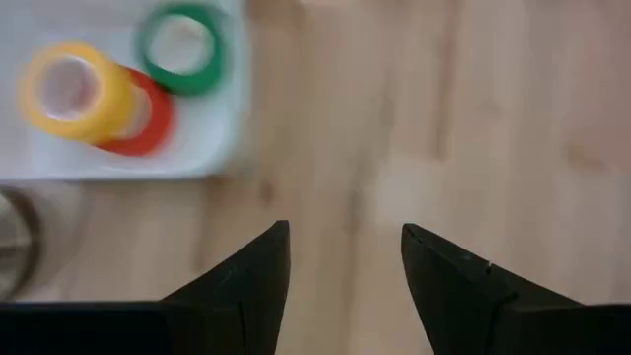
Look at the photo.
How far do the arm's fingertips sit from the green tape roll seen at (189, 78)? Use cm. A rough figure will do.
Approx. 18 cm
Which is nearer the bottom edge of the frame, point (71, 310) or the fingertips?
Point (71, 310)
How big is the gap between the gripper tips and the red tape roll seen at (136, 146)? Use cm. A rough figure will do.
Approx. 19 cm
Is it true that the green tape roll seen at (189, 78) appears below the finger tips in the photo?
No
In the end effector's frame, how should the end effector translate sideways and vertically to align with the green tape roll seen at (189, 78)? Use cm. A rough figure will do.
10 cm left and 5 cm up
